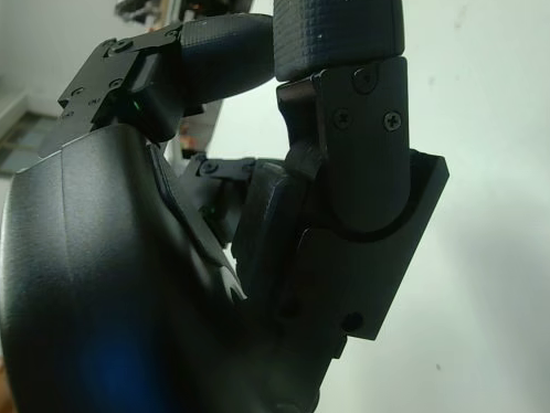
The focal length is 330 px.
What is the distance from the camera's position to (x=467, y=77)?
0.577ft

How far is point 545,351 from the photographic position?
5.21 inches

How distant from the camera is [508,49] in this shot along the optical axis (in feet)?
0.521

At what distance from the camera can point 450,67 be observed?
18.6 centimetres

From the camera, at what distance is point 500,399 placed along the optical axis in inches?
5.67

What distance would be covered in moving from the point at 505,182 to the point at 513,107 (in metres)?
0.034

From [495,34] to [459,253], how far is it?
0.350 ft

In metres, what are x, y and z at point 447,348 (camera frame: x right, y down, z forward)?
(0.086, 0.071, 0.168)

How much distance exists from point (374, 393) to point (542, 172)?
6.01 inches

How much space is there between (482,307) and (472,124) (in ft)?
0.290

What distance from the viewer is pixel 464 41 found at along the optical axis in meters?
0.181

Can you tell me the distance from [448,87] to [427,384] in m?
0.158

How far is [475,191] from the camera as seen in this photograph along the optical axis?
165mm

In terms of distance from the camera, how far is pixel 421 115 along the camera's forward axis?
200 millimetres

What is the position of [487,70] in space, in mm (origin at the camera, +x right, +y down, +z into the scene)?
(103, -66, 167)

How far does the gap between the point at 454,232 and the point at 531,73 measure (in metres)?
0.077

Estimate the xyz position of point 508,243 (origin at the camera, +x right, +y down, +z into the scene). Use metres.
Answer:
(0.101, 0.016, 0.149)

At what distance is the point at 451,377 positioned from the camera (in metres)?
0.165
